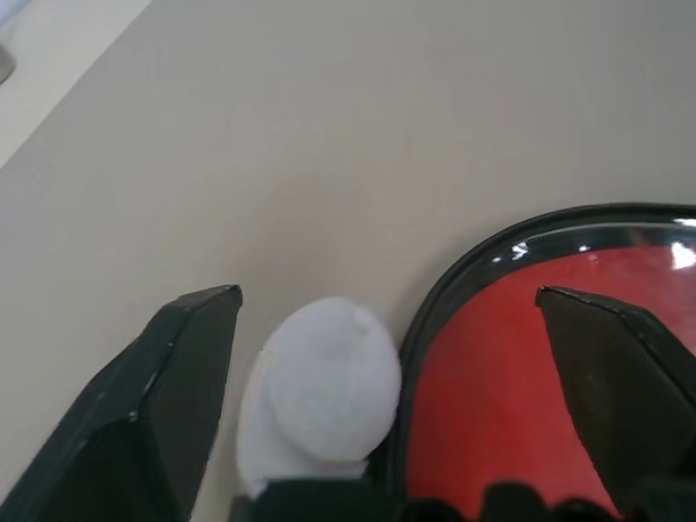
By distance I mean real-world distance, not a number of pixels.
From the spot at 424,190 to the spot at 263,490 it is 16 centimeters.
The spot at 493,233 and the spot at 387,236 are 4 centimeters apart.
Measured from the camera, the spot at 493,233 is 17 centimeters away.
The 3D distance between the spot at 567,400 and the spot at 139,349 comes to 8 centimeters.
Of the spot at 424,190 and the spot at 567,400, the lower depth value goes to the spot at 567,400.
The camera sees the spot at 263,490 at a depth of 5 centimeters.
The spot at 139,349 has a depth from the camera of 7 centimeters.
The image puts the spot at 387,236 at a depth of 18 centimeters.
